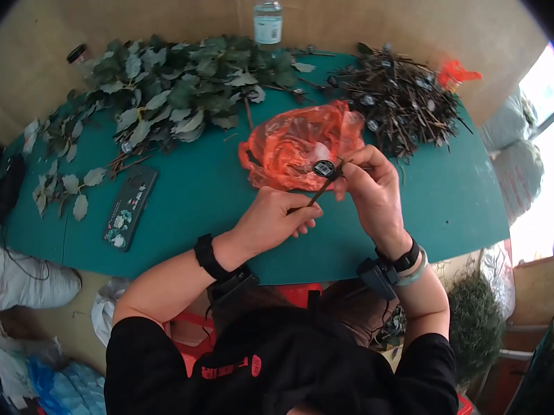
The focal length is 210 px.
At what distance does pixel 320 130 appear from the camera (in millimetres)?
370

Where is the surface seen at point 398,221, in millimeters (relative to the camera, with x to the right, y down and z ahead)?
(149, 17, 230)

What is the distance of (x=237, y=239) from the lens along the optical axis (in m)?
0.260

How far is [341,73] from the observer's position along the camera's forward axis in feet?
1.386

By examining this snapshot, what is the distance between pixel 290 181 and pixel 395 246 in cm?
18.7

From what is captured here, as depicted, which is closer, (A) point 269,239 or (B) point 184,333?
(A) point 269,239

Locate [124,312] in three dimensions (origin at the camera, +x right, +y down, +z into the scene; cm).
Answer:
(-21.4, 15.1, 21.6)

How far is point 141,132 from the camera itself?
31.1cm

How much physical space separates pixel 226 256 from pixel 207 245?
34 millimetres

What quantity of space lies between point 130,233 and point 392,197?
403 mm

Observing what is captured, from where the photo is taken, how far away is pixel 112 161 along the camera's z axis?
35.2cm

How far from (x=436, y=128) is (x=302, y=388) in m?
0.539

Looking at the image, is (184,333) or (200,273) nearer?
(200,273)

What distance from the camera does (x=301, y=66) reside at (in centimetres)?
45.1

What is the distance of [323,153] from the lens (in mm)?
362

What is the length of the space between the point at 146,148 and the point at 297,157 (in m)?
0.301

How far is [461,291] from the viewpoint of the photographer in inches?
35.41

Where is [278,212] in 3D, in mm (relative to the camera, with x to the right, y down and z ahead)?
(1, 6, 257)

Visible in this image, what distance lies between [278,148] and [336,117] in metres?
0.127

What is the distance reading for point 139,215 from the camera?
318 mm
